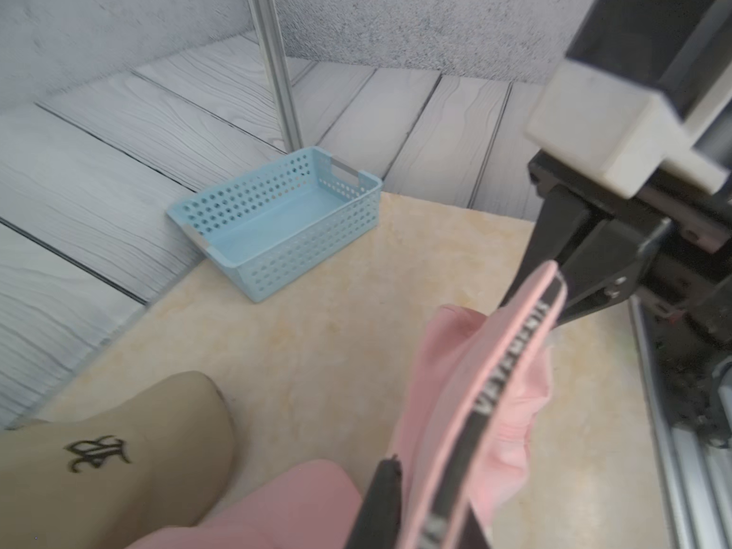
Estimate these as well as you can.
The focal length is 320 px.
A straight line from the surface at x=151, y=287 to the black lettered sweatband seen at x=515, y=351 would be 591 millimetres long.
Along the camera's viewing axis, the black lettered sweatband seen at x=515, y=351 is 72 millimetres out.
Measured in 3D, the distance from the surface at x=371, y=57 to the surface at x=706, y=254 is 642 millimetres.
